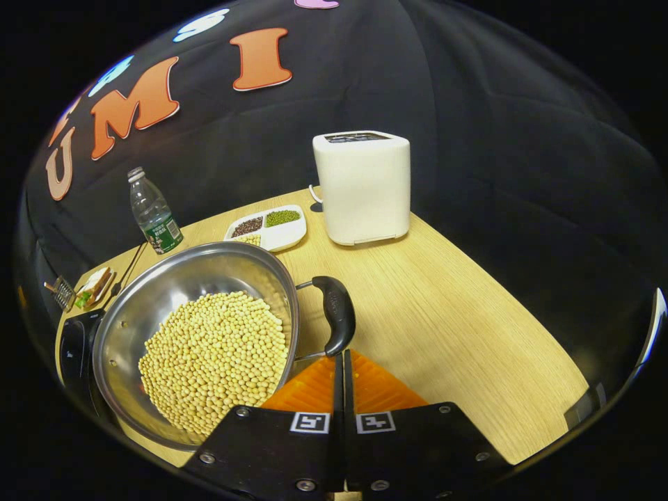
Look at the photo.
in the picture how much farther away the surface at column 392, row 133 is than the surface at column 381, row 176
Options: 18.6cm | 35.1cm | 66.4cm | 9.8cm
35.1cm
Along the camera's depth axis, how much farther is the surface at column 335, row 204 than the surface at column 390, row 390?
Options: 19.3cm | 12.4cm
19.3cm
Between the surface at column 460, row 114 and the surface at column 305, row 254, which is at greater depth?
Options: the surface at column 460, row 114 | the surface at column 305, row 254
the surface at column 460, row 114
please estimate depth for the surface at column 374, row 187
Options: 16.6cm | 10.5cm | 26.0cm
26.0cm
